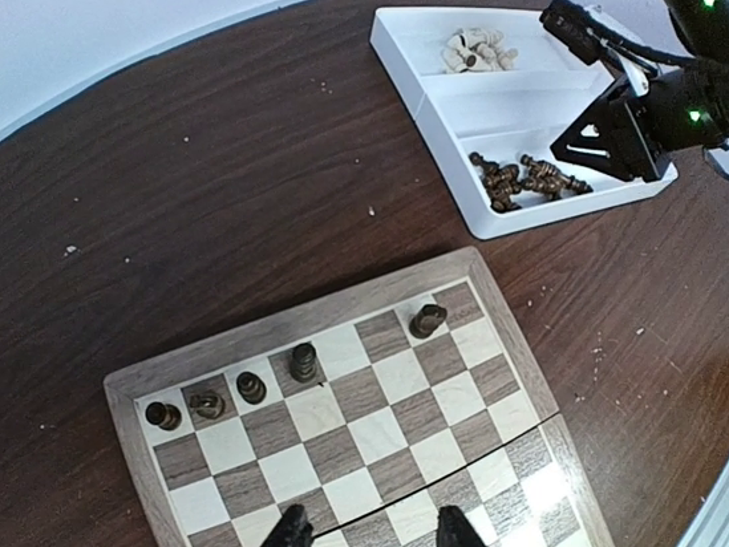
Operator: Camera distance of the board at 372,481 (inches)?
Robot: 10.2 inches
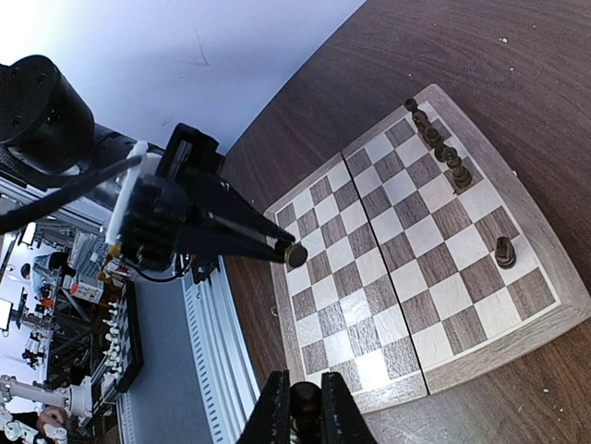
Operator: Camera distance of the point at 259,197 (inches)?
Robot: 20.3 inches
